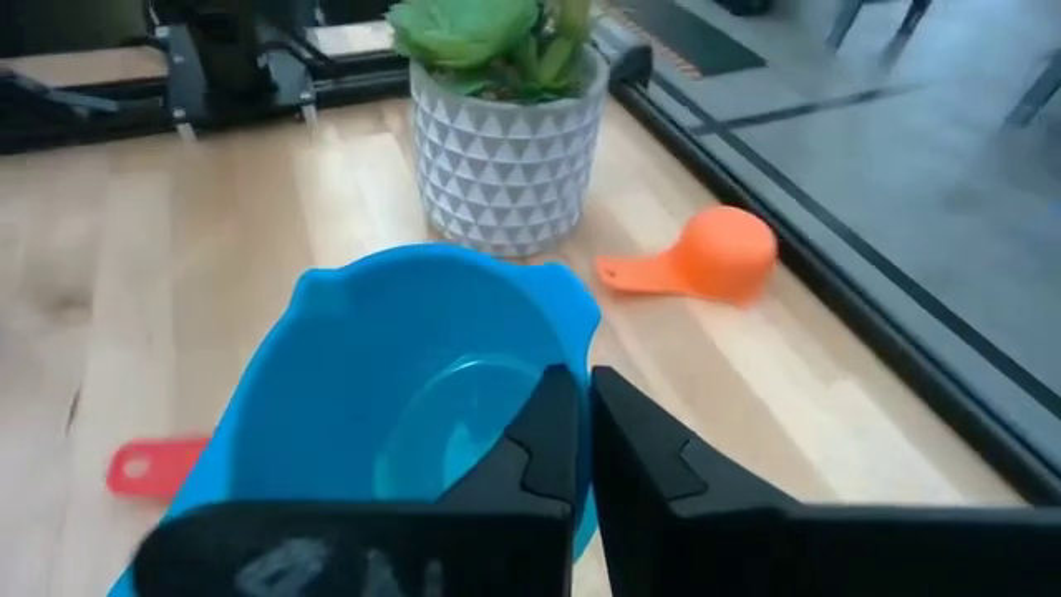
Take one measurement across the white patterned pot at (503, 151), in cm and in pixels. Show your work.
Physical size ~ 12.3 cm
Edges: (417, 163), (592, 151)
Size in pixels = sqrt((592 - 417)**2 + (163 - 151)**2) = 175 px
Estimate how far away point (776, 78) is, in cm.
251.8
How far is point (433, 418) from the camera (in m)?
0.142
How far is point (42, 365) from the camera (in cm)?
32.1
